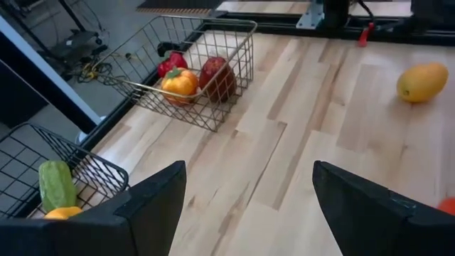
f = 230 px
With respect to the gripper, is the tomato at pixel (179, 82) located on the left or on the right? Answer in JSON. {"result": "left"}
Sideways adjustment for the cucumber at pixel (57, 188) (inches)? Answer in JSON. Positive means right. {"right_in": -11.7}
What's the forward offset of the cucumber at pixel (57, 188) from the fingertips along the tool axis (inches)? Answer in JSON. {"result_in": 9.0}
